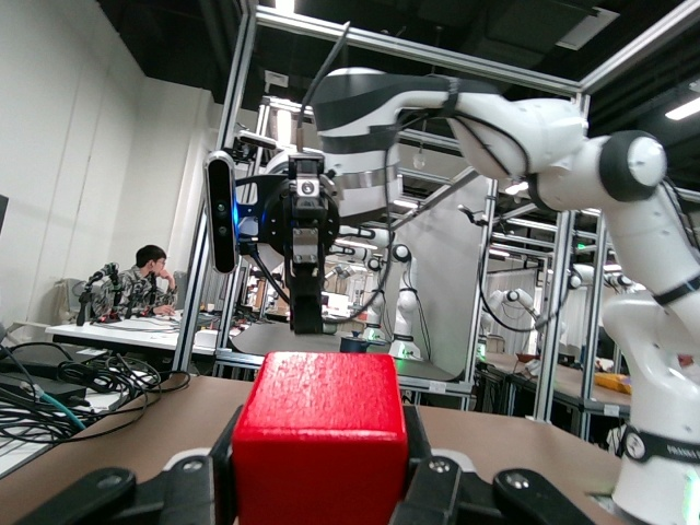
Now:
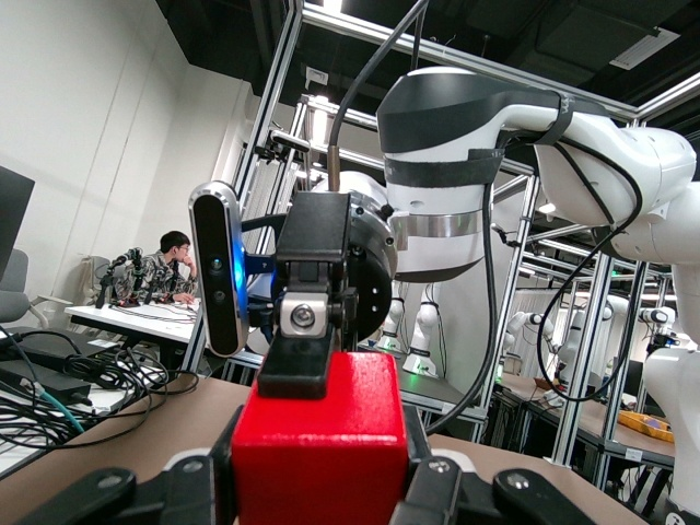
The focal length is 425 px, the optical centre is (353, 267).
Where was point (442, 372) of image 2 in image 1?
[427, 355]
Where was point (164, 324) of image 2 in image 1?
[148, 334]
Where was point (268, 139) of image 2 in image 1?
[235, 140]
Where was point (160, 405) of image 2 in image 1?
[156, 401]
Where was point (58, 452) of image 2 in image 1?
[64, 445]
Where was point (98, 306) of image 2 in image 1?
[80, 324]
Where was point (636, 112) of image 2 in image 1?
[578, 86]
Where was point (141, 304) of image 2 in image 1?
[122, 319]
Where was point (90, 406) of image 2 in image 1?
[88, 406]
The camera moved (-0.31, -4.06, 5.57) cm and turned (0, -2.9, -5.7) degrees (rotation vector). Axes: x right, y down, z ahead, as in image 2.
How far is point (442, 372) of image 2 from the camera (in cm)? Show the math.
Match in image 1: (427, 355)
Lens distortion: small
With the camera's turn undone = (427, 355) rotated by (0, 2.9, 5.7) degrees = (440, 364)
Shift in y = 364 - 372 = -8 px, too small to triangulate
Depth by eye: about 254.5 cm
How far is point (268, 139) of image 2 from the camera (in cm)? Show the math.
Match in image 1: (235, 140)
Lens distortion: small
With the camera's turn undone = (235, 140) rotated by (0, 2.9, 5.7) degrees = (271, 132)
Shift in y = 132 - 139 = -7 px, too small to triangulate
Depth by eye: about 127.8 cm
